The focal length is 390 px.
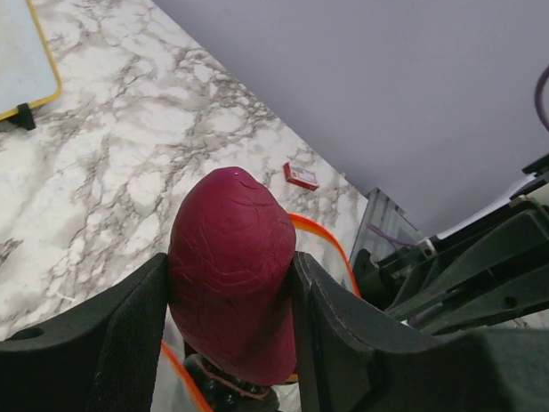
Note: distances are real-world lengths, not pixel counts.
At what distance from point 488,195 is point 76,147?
0.758 m

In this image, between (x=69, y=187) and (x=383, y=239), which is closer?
(x=69, y=187)

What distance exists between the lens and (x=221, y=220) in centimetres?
12.6

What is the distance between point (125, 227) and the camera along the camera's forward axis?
0.467 m

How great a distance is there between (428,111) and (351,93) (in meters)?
0.150

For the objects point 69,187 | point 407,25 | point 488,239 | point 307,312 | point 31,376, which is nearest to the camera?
point 31,376

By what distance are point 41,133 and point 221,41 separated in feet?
1.559

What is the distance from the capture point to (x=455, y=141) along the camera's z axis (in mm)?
769

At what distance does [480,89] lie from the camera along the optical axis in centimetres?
70.4

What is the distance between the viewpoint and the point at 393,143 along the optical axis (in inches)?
32.03

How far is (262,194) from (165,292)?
4.7 cm

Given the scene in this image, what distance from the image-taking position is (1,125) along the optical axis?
43.7 cm

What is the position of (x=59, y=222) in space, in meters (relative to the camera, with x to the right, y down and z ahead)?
(-0.244, 0.018, 0.420)

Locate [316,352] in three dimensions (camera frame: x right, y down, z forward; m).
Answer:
(0.010, 0.034, 0.090)

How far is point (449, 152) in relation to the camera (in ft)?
2.572

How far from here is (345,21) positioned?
2.356 ft

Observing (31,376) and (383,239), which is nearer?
(31,376)

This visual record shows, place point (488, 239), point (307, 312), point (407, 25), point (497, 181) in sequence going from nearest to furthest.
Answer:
point (307, 312) → point (488, 239) → point (407, 25) → point (497, 181)

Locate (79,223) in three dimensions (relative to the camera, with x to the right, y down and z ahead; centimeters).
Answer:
(-22.7, 2.1, 43.4)

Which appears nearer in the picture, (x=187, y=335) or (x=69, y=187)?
(x=187, y=335)

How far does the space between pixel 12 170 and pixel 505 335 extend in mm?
501

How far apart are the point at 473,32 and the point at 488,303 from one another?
0.568 meters

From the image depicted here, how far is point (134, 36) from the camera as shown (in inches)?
26.76
